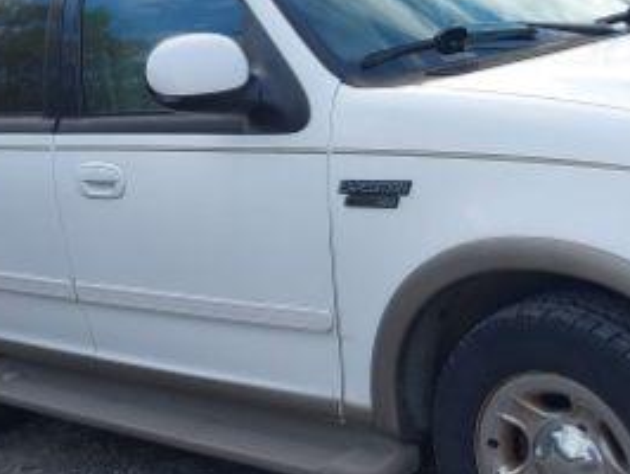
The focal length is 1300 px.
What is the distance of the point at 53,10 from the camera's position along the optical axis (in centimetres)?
452

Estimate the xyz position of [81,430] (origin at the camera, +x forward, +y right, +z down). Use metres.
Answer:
(5.67, -0.99, 0.83)

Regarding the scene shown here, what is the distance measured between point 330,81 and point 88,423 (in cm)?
167

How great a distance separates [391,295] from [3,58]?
2.02m

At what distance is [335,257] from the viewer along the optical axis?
3.56m

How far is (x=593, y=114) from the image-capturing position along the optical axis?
3.00 m

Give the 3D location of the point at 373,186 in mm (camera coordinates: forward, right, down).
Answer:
(3429, 153, -132)

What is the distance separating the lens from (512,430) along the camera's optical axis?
334 cm

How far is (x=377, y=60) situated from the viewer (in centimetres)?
361

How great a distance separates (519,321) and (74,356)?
2.02 m

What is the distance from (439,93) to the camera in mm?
3331

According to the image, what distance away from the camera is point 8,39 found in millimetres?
4750

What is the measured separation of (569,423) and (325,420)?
0.88 m

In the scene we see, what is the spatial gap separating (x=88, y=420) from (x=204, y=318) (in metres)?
0.78

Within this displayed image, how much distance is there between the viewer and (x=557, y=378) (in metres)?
3.12

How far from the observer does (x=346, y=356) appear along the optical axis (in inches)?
142

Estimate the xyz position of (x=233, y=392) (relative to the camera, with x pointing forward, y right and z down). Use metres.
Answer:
(4.04, -0.25, 0.48)

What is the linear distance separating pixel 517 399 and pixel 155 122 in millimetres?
1478
